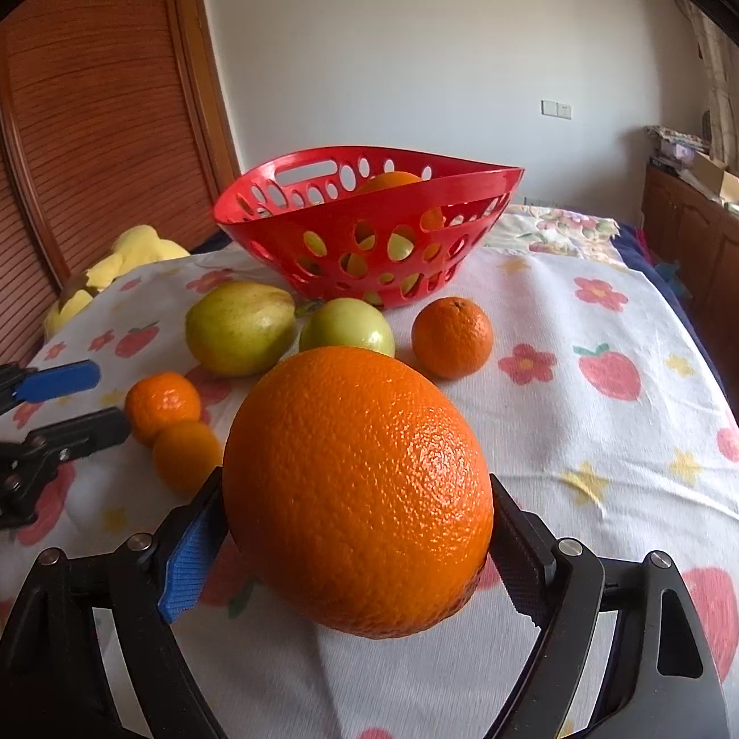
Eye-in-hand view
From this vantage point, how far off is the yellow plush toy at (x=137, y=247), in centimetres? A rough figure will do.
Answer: Looking through the camera, the yellow plush toy at (x=137, y=247) is about 60 cm away.
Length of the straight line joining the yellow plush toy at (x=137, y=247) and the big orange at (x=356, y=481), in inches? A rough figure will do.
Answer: The real-world distance between the yellow plush toy at (x=137, y=247) and the big orange at (x=356, y=481) is approximately 30 in.
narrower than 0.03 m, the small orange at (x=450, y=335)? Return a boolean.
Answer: False
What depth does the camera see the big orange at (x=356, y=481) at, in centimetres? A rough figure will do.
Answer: The big orange at (x=356, y=481) lies at roughly 7 cm from the camera.
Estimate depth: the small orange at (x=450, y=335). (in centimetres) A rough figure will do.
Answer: The small orange at (x=450, y=335) appears at a camera distance of 17 cm.
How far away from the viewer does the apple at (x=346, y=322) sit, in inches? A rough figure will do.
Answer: In this image, the depth of the apple at (x=346, y=322) is roughly 7 in.
